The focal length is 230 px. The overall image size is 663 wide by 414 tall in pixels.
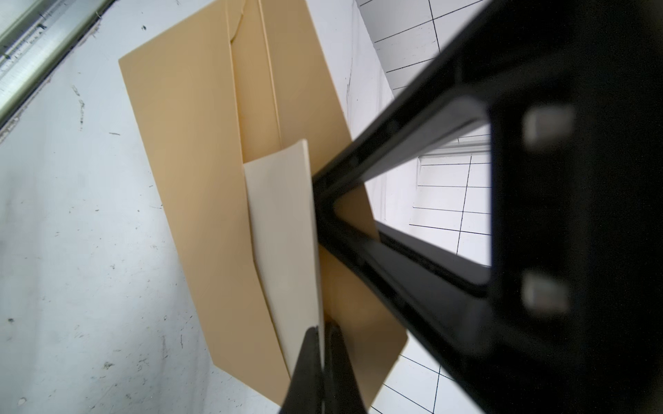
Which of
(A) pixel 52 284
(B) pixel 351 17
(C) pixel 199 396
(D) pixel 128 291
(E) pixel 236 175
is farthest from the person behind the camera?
(B) pixel 351 17

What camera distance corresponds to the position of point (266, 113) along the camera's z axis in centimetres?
9.3

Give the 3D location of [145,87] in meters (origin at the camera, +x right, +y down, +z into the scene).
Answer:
(-0.094, -0.059, 0.122)

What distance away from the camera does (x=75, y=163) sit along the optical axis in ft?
0.534

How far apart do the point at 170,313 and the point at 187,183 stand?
0.505 feet

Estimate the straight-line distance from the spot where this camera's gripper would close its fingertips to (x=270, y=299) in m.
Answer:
0.034

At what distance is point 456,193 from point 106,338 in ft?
2.488

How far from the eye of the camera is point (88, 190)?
6.65 inches

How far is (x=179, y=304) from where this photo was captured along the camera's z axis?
0.221 meters

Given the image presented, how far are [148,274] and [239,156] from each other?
0.167 meters

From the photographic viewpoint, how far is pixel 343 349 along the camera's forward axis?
7.9cm

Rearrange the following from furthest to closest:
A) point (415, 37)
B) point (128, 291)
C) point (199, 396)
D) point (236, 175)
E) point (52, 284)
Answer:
point (415, 37)
point (199, 396)
point (128, 291)
point (52, 284)
point (236, 175)

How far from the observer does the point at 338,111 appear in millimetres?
84

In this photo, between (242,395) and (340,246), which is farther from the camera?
(242,395)

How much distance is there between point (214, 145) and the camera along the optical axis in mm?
109

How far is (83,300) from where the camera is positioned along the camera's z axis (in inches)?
6.67

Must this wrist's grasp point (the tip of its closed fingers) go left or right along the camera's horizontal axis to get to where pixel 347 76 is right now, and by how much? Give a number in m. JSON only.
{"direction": "right", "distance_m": 0.041}

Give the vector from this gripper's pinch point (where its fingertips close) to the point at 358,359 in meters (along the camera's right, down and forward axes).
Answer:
(0.013, 0.007, 0.000)

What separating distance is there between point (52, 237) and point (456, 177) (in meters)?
0.792

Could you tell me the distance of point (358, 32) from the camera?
44.6 cm

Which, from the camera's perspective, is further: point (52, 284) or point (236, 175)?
point (52, 284)

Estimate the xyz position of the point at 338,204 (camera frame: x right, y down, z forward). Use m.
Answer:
(0.005, -0.001, 0.089)

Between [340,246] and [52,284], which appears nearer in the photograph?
[340,246]

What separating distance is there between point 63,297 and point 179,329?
3.55 inches

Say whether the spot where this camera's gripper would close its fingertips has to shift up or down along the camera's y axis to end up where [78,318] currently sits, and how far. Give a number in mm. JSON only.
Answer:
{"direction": "down", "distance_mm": 25}

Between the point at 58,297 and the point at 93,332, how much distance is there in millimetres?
34

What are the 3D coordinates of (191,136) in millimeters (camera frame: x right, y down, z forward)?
(-66, -32, 115)
